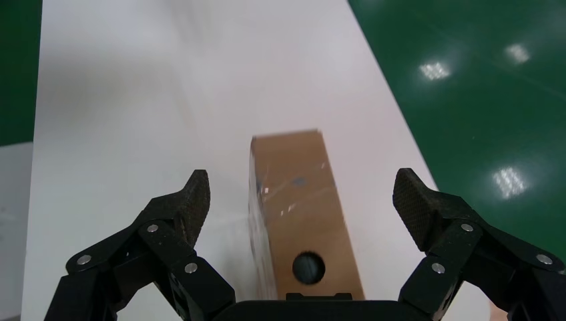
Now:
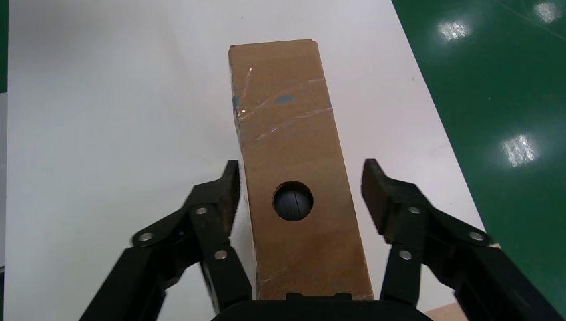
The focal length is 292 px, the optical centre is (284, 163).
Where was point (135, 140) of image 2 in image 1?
[149, 193]
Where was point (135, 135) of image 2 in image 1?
[149, 188]
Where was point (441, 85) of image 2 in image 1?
[429, 127]
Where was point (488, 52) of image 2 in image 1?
[468, 95]
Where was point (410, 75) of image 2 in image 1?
[399, 120]
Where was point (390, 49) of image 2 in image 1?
[379, 97]
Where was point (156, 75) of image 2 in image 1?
[167, 131]
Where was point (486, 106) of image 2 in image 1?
[472, 144]
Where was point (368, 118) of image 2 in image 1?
[365, 161]
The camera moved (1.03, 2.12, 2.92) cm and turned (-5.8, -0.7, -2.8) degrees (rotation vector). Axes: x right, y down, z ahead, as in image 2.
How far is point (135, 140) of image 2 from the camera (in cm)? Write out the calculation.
Same point in image 1: (149, 193)
Lens distortion: small
With the camera's turn undone = (149, 193) rotated by (5.8, 0.7, 2.8) degrees = (153, 157)
Disparity in x = 153 − 135 = 18 px
Pixels from centre = 153 − 284 = -131 px
Depth = (focal length × move right − pixels from centre × move ahead) / disparity = (292 × 1.03 − (-131) × 2.92) / 18 = (300.76 − (-382.52)) / 18 = 683.28 / 18 = 38.0 cm
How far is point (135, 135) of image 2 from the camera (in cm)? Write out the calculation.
Same point in image 1: (149, 188)
Lens distortion: small
With the camera's turn undone = (149, 188) rotated by (5.8, 0.7, 2.8) degrees = (153, 152)
Disparity in x = 153 − 135 = 18 px
Pixels from centre = 153 − 284 = -131 px
Depth = (focal length × move right − pixels from centre × move ahead) / disparity = (292 × 1.03 − (-131) × 2.92) / 18 = (300.76 − (-382.52)) / 18 = 683.28 / 18 = 38.0 cm
